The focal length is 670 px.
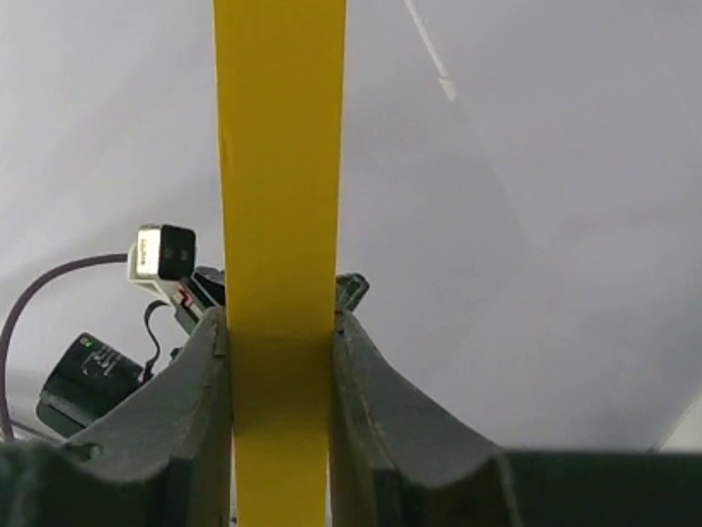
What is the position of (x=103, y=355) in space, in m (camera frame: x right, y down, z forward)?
(-0.178, 0.066, 0.464)

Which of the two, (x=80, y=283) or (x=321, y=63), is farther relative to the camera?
(x=80, y=283)

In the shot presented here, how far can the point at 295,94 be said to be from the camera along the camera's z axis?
101 millimetres

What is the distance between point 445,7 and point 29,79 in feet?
1.50

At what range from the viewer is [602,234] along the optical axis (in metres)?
0.70

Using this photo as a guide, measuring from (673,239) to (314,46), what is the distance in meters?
0.69

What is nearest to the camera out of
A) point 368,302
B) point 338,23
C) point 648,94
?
point 338,23

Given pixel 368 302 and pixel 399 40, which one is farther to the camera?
pixel 368 302

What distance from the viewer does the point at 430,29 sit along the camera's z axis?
641 millimetres

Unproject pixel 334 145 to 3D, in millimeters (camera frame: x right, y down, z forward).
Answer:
(-3, -19, 105)

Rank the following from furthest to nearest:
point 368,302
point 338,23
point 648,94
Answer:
point 368,302
point 648,94
point 338,23

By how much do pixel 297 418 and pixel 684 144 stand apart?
2.116 ft

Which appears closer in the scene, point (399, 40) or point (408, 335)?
point (399, 40)

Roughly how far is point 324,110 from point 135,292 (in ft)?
2.44

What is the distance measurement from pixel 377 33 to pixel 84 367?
0.41 m

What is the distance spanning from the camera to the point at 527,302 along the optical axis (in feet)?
2.44

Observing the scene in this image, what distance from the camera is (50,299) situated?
81.9cm

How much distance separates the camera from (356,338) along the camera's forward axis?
120mm

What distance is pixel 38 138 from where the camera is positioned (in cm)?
73.8

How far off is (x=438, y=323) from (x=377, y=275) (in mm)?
89

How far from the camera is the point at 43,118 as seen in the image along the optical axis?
727 millimetres

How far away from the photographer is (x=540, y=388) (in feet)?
2.58

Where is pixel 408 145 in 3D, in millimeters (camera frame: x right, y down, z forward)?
(58, -121, 689)
